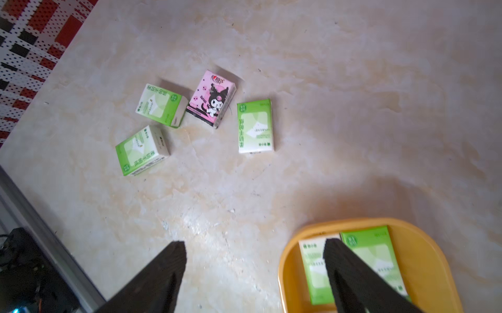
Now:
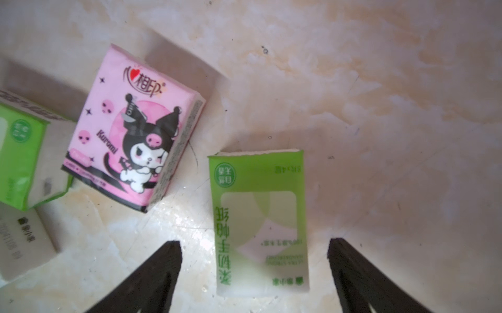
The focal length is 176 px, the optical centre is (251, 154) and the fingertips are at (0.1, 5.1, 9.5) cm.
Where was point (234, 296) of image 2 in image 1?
[244, 151]
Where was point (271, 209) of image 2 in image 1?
[258, 118]
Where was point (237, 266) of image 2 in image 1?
[246, 139]
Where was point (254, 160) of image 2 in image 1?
[253, 102]
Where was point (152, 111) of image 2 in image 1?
[219, 88]
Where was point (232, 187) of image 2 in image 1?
[244, 111]
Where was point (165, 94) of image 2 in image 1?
[224, 83]
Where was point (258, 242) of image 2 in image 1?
[253, 129]
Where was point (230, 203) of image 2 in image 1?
[244, 117]
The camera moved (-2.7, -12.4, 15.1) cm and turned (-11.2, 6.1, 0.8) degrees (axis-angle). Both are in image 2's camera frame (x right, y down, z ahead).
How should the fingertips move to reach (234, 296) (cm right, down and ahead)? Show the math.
Same point in image 1: (244, 151)
Lens distortion: small
With the camera's turn undone = (244, 151) rotated by (11.2, -6.1, -0.8) degrees = (224, 116)
Parallax in y = 116 - 296 = -180 px
Pixels from centre = 116 - 154 = -38 px
Depth = (focal length · move down - pixels from centre · move ahead) / parallax = (176 · (-12.4) - (-38) · 15.1) / (-180) = (-2182.4 - (-573.8)) / (-180) = -1608.6 / (-180) = 8.9 cm
Right of the camera ≈ -0.9 cm
Down from the camera ≈ 6.7 cm
From the fingertips = (right, down, depth) - fingertips = (-0.9, 6.7, 8.9) - (0.1, 5.1, 9.5) = (-1.0, 1.6, -0.6) cm
Would closing now pinch that exact spot? maybe
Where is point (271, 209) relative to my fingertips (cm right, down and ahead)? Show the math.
Same point in image 1: (258, 118)
Lens distortion: small, but non-square pixels can throw off triangulation
Depth ≈ 9.0 cm
Right of the camera ≈ 1.0 cm
Down from the camera ≈ 2.6 cm
From the fingertips = (right, down, depth) - fingertips = (1.0, 2.6, 9.0) - (0.1, 5.1, 9.5) = (0.9, -2.5, -0.5) cm
Would closing now pinch that exact spot? no
